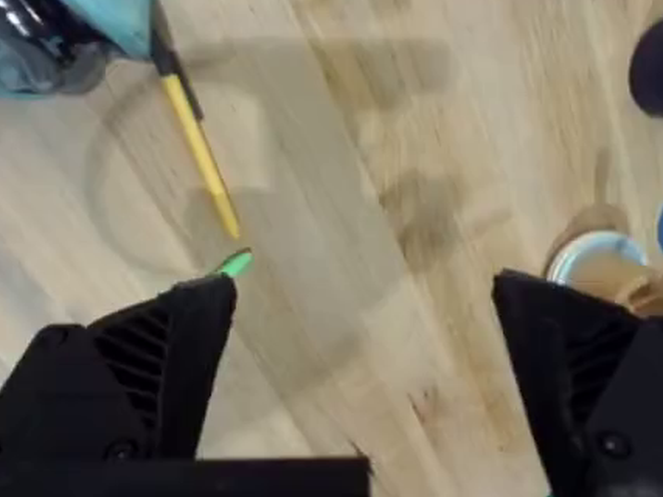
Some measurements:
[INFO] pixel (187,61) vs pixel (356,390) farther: pixel (356,390)
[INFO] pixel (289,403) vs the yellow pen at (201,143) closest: yellow pen at (201,143)
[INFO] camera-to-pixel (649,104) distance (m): 0.404
